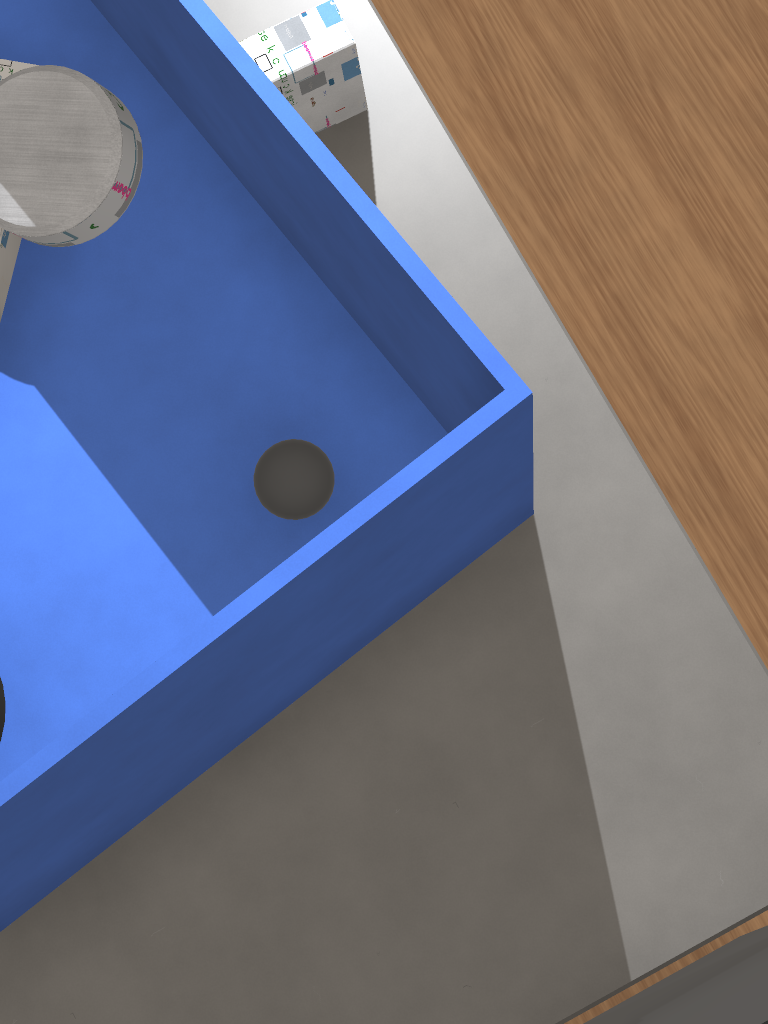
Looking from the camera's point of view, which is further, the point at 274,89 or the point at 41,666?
the point at 41,666

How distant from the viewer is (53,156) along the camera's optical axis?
3.522 ft

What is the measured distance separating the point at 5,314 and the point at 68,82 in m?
0.13

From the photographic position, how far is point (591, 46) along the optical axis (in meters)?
2.14

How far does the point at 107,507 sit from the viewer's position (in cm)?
111.3

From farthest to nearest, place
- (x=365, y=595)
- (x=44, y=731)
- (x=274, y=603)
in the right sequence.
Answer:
1. (x=44, y=731)
2. (x=365, y=595)
3. (x=274, y=603)

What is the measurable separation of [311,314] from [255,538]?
120 millimetres

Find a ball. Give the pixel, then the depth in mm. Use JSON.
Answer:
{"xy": [294, 479], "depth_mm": 1069}

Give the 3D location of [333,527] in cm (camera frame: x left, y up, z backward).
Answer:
(2.0, -0.6, -87.9)

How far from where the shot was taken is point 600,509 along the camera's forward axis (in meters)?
1.10

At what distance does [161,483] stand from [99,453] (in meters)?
0.04

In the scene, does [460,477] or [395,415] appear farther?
[395,415]

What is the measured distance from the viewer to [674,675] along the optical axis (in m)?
1.08

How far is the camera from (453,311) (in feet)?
2.94

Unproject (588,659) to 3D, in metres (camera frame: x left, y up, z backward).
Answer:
(-0.100, -0.072, -1.082)

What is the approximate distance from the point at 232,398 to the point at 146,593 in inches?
4.26

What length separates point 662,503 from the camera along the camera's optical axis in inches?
43.18

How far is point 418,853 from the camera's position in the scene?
1.07 metres
